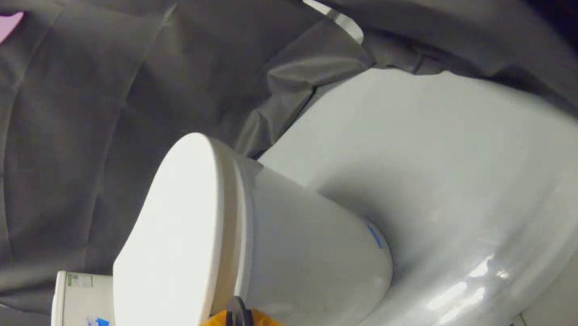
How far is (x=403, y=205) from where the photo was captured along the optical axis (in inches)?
18.53

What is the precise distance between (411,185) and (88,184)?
41.07 inches

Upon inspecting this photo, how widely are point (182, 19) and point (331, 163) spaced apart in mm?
684

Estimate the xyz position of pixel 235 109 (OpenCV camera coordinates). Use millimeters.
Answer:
(-197, -242, 980)

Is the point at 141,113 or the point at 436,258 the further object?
the point at 141,113

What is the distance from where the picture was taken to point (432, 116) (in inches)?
19.51

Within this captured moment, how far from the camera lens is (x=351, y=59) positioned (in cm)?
72.6

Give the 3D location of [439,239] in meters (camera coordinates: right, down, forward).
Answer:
(0.274, 0.135, 0.384)

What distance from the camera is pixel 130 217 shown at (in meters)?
0.941

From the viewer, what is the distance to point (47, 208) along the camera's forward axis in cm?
67.7

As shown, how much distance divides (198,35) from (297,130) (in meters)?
0.491

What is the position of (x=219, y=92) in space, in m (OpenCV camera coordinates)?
(-0.240, -0.308, 0.907)

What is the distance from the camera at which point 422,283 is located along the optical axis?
0.359 meters

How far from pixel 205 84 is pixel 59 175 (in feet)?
2.201

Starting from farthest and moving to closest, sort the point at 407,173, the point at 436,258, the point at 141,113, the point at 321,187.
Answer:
the point at 141,113, the point at 321,187, the point at 407,173, the point at 436,258

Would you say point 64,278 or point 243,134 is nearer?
point 64,278

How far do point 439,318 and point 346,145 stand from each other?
0.493 m

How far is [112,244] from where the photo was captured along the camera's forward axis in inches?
36.69

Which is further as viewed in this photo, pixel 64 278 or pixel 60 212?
pixel 60 212

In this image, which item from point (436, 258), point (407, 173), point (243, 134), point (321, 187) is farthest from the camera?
point (243, 134)

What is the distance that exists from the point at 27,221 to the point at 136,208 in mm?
525

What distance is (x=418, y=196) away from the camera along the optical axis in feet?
1.492

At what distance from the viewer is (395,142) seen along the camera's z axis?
54.5 cm
